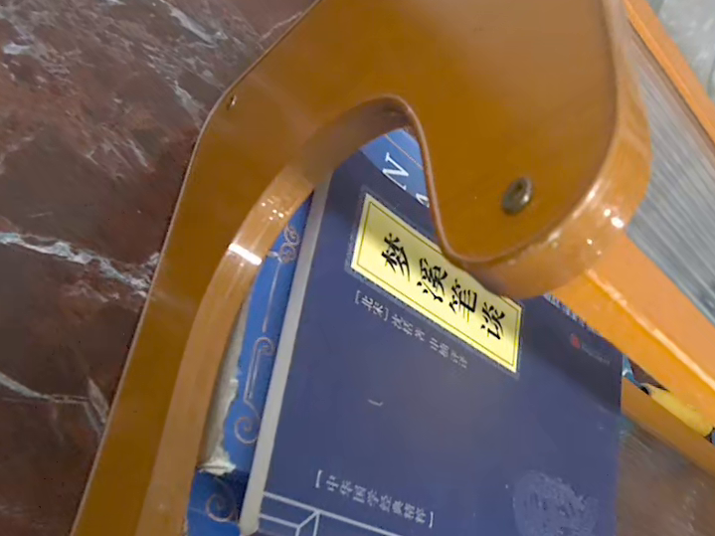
The spot at (439, 381) is how far from the spot at (43, 241)? I need it in inches. -> Looks like 5.2 inches.
Now determine: the spot at (312, 127) or the spot at (152, 154), which is farther from the camera? -> The spot at (152, 154) is further away.
is the spot at (20, 457) behind the spot at (262, 44) depth-wise
Write 1 for yes and 0 for no. -> 0
Please tell me the depth of the spot at (324, 381) as seen from the camera. I need it in inches. -> Estimated at 8.2 inches.
In the actual world, the spot at (152, 154) is how far from the spot at (324, 381)? I need it in inches. -> Roughly 4.3 inches in a straight line.
How far off is the spot at (439, 381) from whoever took this picture? I need it in inches. -> About 9.5 inches from the camera.
What depth would a depth sensor at the camera report for the spot at (43, 241)? I need it in inches. -> About 8.9 inches from the camera.
For the log: distance between the spot at (262, 44) and the spot at (20, 457)? I need it in inches. -> About 8.0 inches apart.
